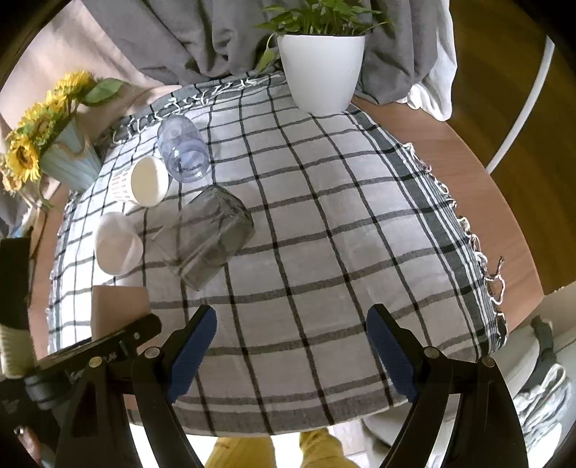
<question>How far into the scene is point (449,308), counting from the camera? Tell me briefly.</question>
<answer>It's about 19.0 cm away.</answer>
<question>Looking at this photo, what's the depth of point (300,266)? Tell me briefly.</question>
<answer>Somewhere near 22.6 cm.</answer>
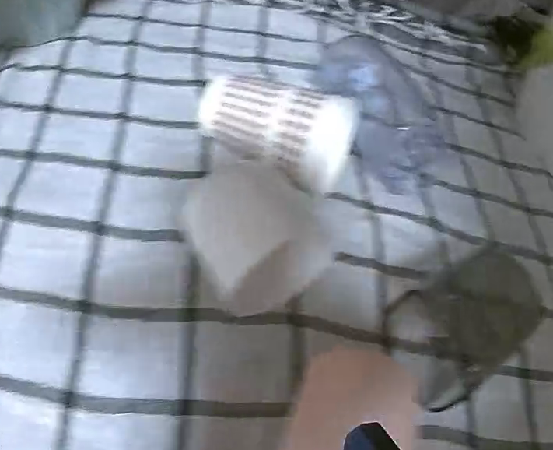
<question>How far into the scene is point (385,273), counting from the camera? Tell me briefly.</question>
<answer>It's about 31.3 cm away.</answer>
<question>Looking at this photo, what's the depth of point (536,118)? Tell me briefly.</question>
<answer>Somewhere near 44.9 cm.</answer>
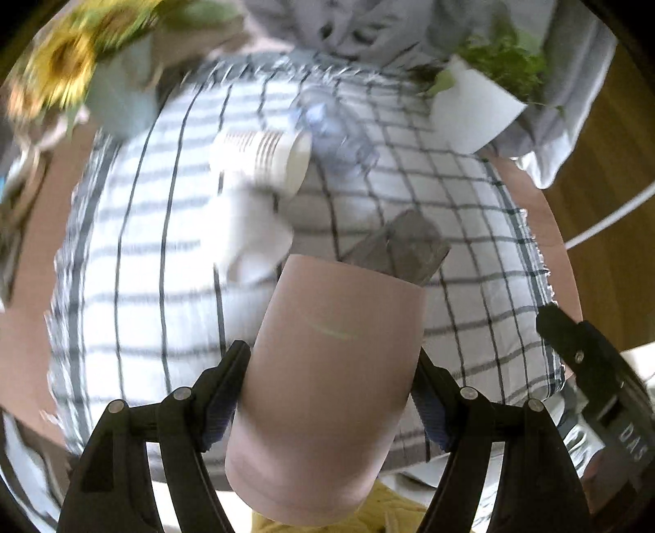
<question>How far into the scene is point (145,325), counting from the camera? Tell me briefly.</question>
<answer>It's about 19.6 cm away.</answer>
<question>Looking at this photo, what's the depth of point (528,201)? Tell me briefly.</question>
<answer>Somewhere near 36.5 cm.</answer>
